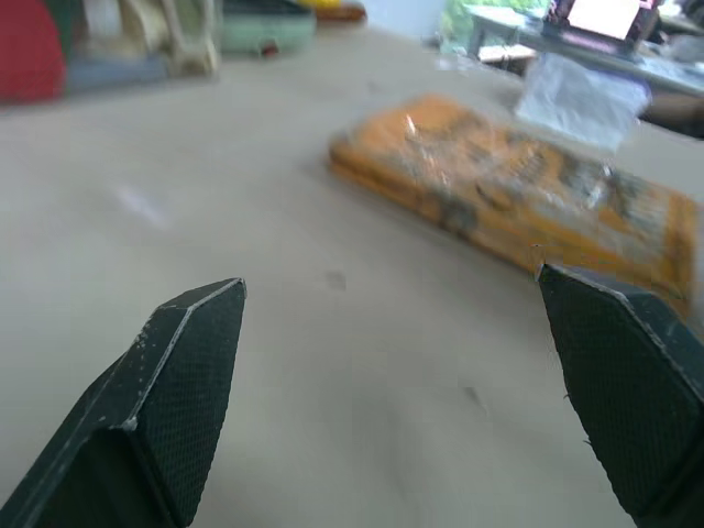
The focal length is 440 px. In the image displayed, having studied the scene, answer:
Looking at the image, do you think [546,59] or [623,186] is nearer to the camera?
[623,186]

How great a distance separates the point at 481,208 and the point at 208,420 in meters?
0.22

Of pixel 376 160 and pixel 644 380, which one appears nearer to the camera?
pixel 644 380

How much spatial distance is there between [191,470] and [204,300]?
0.03 m

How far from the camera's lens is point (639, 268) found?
232 mm

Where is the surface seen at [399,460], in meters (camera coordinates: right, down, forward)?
(0.016, 0.065, 0.144)

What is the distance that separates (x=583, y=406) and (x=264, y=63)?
500 millimetres

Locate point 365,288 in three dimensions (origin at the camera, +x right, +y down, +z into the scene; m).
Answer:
(0.007, 0.012, 0.215)

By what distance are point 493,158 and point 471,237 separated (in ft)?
0.26

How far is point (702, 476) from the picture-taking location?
0.06 metres

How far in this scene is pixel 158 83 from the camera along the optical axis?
376 millimetres

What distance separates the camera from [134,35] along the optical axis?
0.34 metres

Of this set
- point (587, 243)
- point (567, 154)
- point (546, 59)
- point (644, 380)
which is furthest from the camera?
point (546, 59)

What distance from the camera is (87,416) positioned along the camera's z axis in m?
0.06

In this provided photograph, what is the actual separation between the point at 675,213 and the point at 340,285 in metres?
0.24

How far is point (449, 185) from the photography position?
10.72 inches

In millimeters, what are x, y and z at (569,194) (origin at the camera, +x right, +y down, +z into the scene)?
(144, -47, 285)

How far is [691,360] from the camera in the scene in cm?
6.0

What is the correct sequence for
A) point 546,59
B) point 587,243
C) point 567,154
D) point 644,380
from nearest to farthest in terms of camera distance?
point 644,380 < point 587,243 < point 567,154 < point 546,59

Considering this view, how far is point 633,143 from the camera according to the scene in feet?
1.61

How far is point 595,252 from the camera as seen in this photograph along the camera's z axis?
0.24 meters

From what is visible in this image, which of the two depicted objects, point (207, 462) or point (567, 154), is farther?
point (567, 154)

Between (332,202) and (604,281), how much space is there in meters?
0.21
